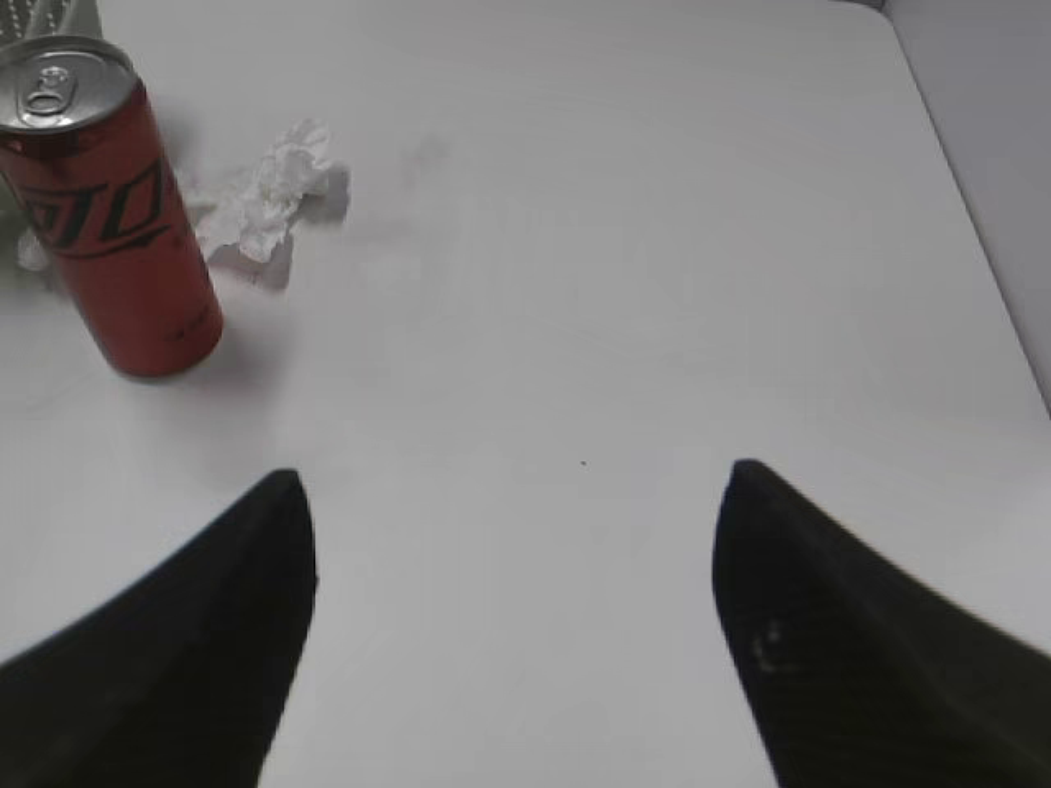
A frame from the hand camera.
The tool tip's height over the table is 0.20 meters.
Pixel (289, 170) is 0.03 meters above the table.
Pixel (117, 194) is 0.10 meters above the table.
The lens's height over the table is 0.31 meters.
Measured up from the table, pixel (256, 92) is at 0.00 meters.
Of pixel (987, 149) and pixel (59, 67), pixel (59, 67) is higher.
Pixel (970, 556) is 0.00 meters above the table.
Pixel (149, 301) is 0.05 meters above the table.
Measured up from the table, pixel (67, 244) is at 0.08 meters.
